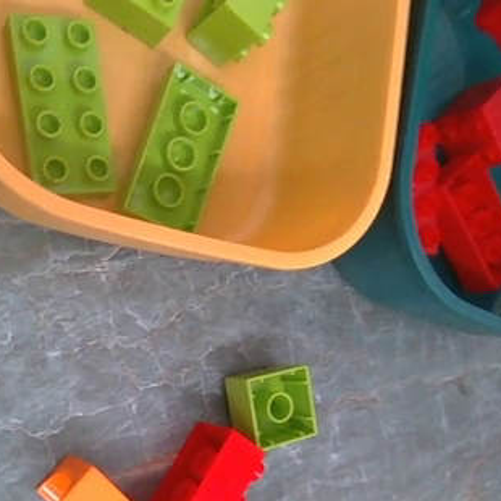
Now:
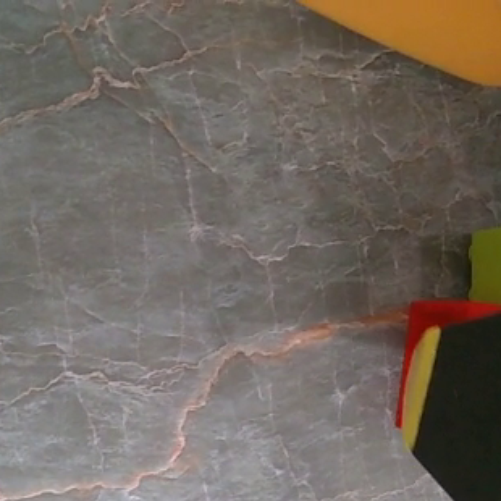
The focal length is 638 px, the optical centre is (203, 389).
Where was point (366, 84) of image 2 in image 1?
[114, 272]
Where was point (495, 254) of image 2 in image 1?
[242, 398]
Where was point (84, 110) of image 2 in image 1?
out of view
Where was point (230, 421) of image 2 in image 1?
out of view
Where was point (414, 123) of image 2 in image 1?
[162, 296]
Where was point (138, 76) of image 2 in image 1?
out of view
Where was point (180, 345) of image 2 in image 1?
out of view
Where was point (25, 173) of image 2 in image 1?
out of view
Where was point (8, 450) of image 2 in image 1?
out of view
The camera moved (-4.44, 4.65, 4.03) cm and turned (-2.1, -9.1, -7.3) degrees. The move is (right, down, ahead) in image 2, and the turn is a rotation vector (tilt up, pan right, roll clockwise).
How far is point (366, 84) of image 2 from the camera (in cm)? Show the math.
Same point in image 1: (114, 272)
Lens distortion: small
Without the rotation = (114, 272) rotated by (2.1, 9.1, 7.3) degrees = (232, 245)
Shift in y = 245 − 84 = 161 px
Pixels from centre = 245 − 389 = -144 px
Depth = (focal length × move down − pixels from centre × move ahead) ÷ shift = (638 × 4.65 − (-144) × 4.03) ÷ 161 = (2966.7 − (-580.32)) ÷ 161 = 3547.02 ÷ 161 = 22.0 cm
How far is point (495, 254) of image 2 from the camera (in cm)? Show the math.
Same point in image 1: (242, 398)
Lens distortion: small
Without the rotation = (242, 398) rotated by (2.1, 9.1, 7.3) degrees = (345, 386)
Shift in x = 345 − 495 = -150 px
Pixels from centre = 345 − 203 = 142 px
Depth = (focal length × move right − pixels from centre × move ahead) ÷ shift = (638 × (-4.44) − 142 × 4.03) ÷ (-150) = (-2832.72 − 572.26) ÷ (-150) = -3404.98 ÷ (-150) = 22.7 cm
